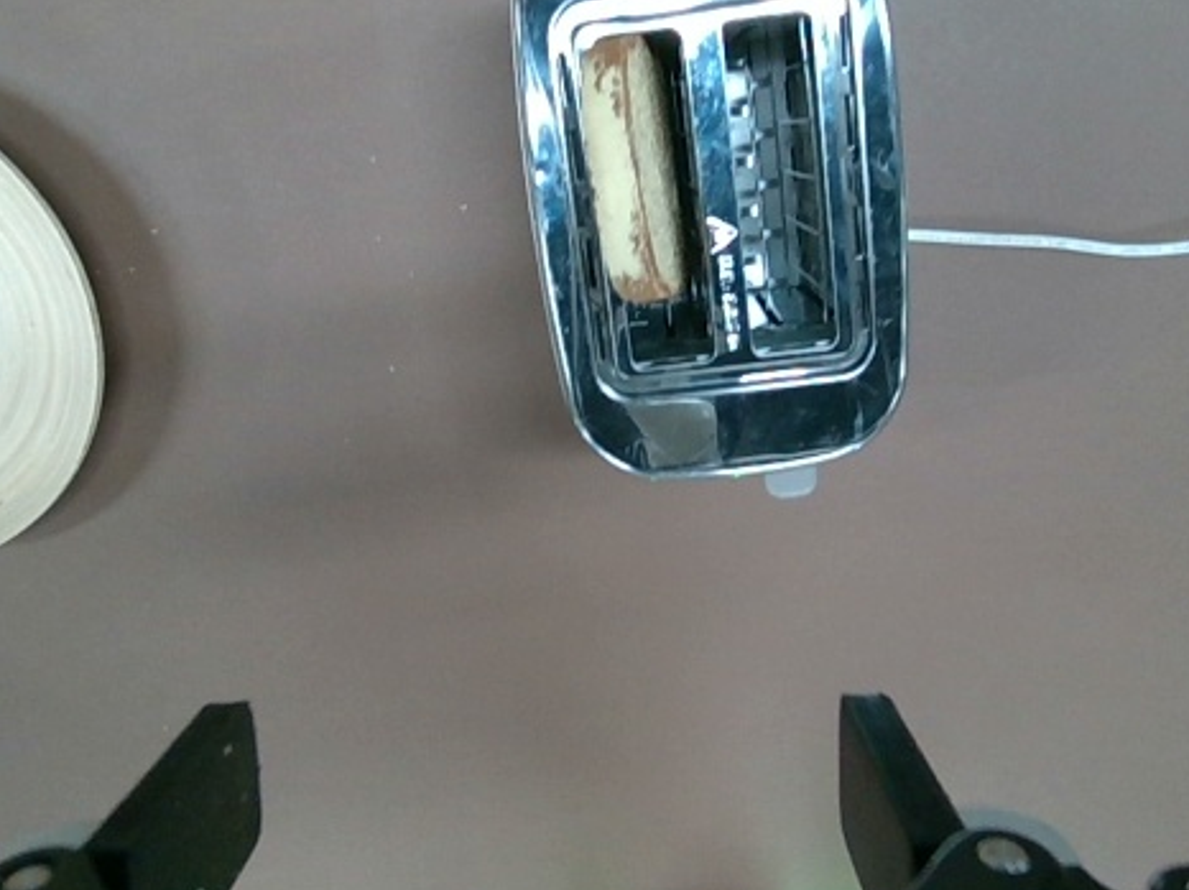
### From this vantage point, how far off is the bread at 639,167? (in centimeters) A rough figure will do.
41

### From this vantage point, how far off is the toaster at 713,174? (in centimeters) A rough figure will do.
41

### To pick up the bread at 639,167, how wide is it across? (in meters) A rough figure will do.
0.04

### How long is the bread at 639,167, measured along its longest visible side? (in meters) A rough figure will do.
0.11

